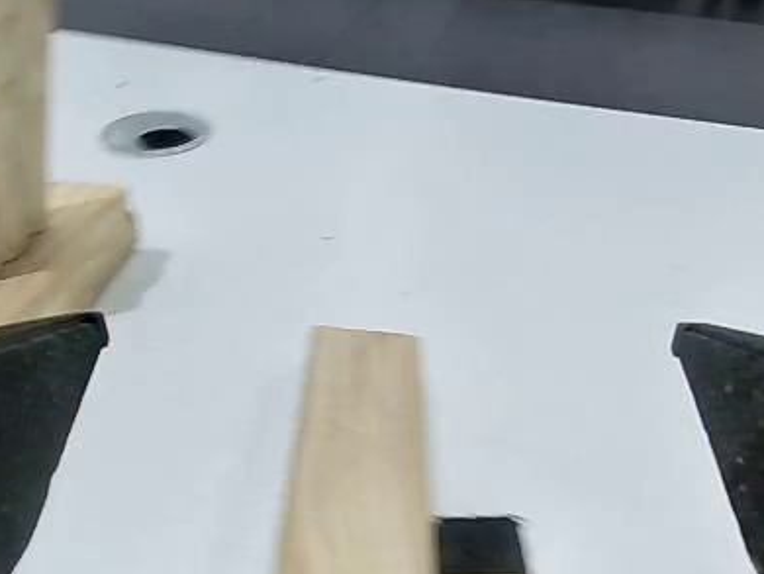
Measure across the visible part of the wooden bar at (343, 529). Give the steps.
Real size ≈ 3.4 cm
Endpoints: (285, 529), (431, 529)
Apparent size = 431 - 285 = 146 px
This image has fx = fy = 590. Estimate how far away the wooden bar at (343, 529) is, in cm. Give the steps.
Depth = focal length * real size / apparent size = 590 * 3.4 / 146 = 13.7 cm
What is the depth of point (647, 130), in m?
0.377
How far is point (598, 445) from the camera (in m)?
0.183
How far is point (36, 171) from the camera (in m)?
0.199
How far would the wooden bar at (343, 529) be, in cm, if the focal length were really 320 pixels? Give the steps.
Depth = focal length * real size / apparent size = 320 * 3.4 / 146 = 7.5 cm
